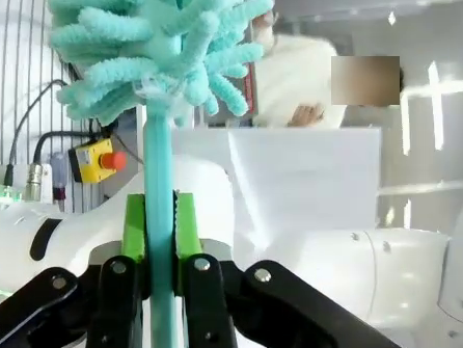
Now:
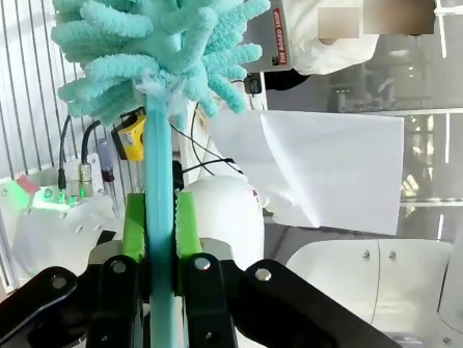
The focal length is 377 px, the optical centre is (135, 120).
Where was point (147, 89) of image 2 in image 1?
moved
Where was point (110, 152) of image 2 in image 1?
[64, 168]
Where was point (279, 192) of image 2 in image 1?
[240, 234]
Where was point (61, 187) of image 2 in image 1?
[7, 184]
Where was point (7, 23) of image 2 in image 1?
out of view
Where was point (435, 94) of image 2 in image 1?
[397, 179]
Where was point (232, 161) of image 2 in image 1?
hidden
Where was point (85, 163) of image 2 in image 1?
[37, 165]
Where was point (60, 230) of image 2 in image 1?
out of view
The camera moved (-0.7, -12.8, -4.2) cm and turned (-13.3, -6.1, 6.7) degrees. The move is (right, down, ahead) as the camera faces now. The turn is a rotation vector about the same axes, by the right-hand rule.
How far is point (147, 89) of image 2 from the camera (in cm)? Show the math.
Match in image 1: it moved, so can't triangulate
Estimated depth: about 11.5 cm
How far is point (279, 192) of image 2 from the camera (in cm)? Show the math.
Match in image 1: (240, 234)
Lens distortion: too large to triangulate
Estimated depth: about 78.6 cm
